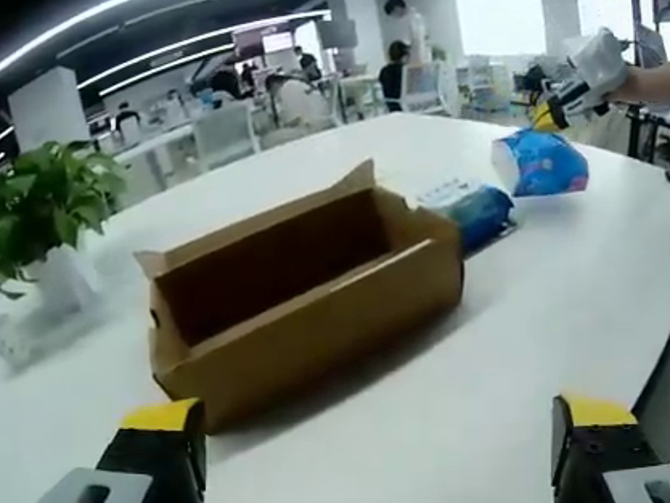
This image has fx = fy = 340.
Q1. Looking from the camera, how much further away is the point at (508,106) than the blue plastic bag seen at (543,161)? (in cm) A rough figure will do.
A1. ~382 cm

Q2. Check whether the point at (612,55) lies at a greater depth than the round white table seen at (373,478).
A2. yes

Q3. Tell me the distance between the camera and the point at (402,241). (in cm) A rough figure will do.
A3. ~40 cm

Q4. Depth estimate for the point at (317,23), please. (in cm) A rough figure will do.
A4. ~329 cm

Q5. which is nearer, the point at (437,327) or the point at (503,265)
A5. the point at (437,327)

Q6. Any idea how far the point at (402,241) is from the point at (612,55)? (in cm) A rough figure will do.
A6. ~36 cm

